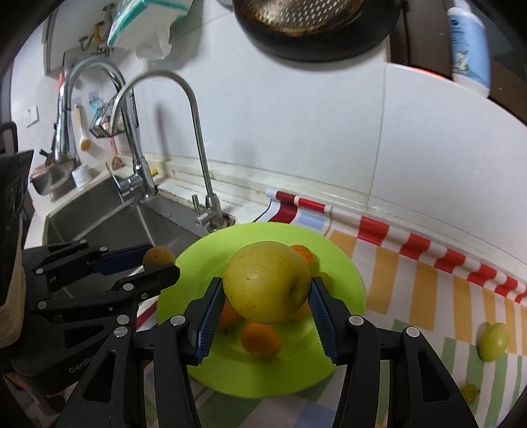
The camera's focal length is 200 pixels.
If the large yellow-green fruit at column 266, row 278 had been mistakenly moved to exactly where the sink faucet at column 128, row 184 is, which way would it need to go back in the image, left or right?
right

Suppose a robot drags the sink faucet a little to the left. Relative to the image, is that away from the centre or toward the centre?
away from the centre

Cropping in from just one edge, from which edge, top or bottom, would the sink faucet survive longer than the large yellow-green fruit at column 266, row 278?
bottom

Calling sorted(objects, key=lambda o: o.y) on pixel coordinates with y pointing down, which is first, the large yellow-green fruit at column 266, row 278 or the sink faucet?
the sink faucet

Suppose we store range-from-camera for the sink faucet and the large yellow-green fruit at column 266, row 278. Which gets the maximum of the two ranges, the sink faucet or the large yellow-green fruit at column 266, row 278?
the sink faucet

